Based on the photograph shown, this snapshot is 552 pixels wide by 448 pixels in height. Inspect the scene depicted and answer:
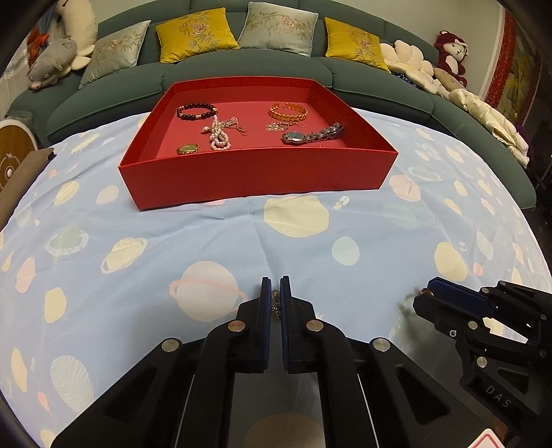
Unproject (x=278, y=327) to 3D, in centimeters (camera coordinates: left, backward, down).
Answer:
(-0.1, -12.1, 5.8)

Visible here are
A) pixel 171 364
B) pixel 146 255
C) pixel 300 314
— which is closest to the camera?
pixel 171 364

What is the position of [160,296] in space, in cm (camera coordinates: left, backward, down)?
(7.7, -12.1, 4.3)

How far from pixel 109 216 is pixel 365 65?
4.257 ft

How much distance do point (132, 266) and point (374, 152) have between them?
21.4 centimetres

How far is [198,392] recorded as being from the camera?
0.045 metres

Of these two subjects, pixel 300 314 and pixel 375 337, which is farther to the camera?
pixel 375 337

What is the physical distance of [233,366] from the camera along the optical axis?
0.211 feet

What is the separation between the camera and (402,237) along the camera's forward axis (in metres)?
0.172

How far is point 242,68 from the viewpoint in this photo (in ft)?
2.110

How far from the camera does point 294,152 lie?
14.9 cm

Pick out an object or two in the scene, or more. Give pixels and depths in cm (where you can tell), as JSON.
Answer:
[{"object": "red tray", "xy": [255, 176], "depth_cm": 16.1}, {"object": "dark bead bracelet", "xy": [197, 112]}, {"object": "green sofa", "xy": [242, 69], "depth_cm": 64.3}, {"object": "gold bangle", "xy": [288, 111]}, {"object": "gold hoop earring", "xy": [275, 303]}, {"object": "watch", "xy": [311, 135], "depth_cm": 24.3}]

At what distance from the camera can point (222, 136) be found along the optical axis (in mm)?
225

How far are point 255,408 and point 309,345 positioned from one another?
6.3 centimetres

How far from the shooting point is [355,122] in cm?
22.1

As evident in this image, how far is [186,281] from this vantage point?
0.429ft

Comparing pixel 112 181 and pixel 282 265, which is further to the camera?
pixel 112 181

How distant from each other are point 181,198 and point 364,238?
0.153m
